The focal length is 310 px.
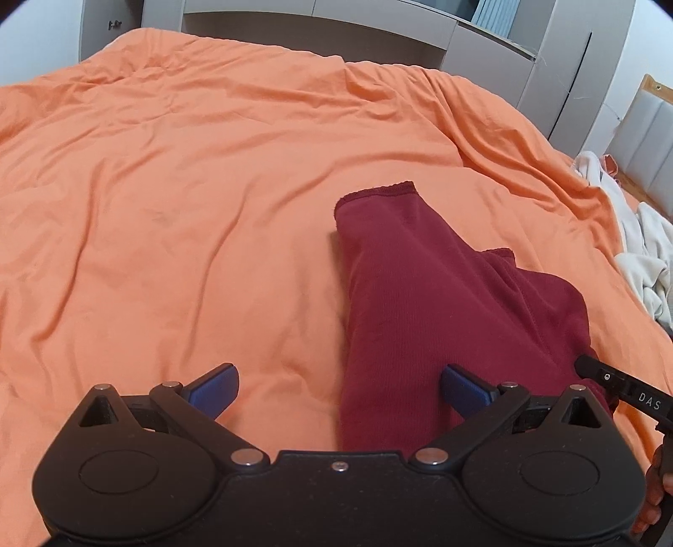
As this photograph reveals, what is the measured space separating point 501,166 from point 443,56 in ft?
3.521

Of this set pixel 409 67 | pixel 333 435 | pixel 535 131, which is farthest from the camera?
pixel 409 67

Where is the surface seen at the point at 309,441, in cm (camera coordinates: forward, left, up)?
(16.7, 1.8, -8.7)

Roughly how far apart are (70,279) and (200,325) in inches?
5.60

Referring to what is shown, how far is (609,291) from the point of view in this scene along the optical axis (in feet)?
1.030

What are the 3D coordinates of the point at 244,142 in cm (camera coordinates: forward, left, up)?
(39.7, 13.5, 20.9)

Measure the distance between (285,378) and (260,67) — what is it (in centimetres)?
76.8

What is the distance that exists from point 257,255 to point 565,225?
1.815ft

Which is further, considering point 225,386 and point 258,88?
point 258,88

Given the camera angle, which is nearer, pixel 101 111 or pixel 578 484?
pixel 578 484

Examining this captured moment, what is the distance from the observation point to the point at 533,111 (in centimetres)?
128.1

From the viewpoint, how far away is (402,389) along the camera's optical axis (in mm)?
143

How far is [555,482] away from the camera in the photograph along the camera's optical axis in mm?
43

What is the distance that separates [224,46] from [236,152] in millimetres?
688

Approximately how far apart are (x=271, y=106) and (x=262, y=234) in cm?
38.6

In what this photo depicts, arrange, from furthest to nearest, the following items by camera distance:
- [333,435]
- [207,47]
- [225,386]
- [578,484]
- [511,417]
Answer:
[207,47] > [333,435] > [225,386] > [511,417] > [578,484]

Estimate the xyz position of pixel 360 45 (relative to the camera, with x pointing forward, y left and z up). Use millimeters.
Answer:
(1285, -104, 1279)

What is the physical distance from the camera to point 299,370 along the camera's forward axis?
0.667 feet

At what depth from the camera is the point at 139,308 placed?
20.4 centimetres

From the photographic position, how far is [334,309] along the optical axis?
0.241m

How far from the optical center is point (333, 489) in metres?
0.052

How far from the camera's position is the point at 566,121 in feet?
4.164
